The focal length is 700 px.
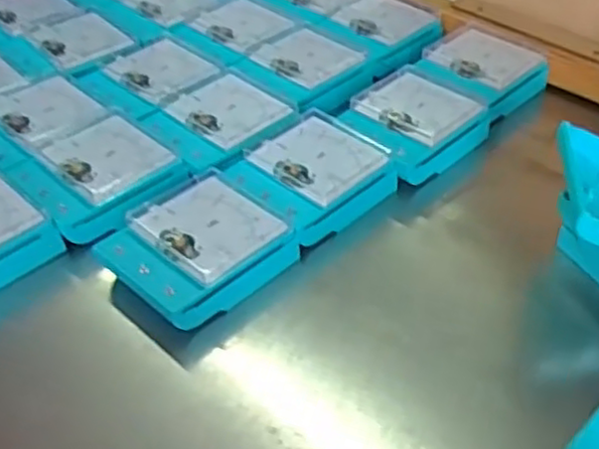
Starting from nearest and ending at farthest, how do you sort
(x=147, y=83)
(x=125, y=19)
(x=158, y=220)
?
(x=158, y=220), (x=147, y=83), (x=125, y=19)

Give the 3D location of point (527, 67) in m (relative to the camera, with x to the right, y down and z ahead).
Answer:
(0.224, -0.153, 0.668)

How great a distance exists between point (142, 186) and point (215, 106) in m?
0.12

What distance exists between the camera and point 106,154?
0.61 metres

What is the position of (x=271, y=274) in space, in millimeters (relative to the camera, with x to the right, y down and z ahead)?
(-19, 39, 531)

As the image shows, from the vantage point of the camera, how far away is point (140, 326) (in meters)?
0.52

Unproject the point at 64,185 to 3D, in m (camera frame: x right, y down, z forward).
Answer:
(-0.185, -0.030, 0.590)

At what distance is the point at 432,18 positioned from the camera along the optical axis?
2.503 feet

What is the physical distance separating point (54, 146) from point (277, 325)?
0.27 meters

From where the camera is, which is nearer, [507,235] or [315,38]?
[507,235]

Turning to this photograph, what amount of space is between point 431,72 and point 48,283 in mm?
389

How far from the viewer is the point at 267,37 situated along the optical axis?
74.8 centimetres

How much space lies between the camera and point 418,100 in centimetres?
63.9

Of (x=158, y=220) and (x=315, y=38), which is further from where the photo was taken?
(x=315, y=38)

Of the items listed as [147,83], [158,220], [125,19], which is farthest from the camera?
[125,19]

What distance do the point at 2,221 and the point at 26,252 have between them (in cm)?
3.0

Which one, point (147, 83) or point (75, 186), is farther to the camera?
point (147, 83)

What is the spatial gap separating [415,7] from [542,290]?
387 mm

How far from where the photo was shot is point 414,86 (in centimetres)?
65.3

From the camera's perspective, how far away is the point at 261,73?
0.70 meters

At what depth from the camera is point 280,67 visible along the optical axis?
0.70m

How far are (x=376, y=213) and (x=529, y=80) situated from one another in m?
0.23

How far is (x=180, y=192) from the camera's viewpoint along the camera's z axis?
56.8cm
